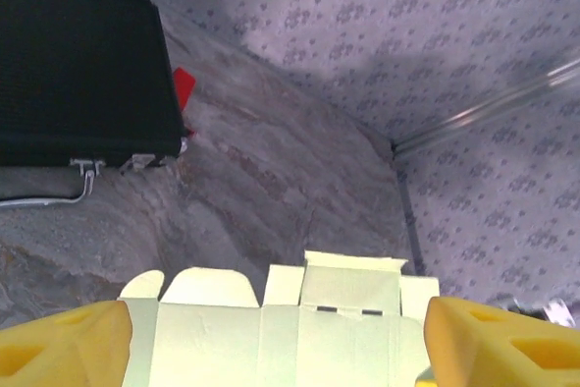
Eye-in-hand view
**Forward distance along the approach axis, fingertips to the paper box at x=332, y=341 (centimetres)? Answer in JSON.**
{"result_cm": 20.3}

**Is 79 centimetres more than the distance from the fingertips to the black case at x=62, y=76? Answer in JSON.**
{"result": true}

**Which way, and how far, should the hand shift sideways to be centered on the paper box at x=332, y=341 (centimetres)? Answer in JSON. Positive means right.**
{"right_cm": 5.7}

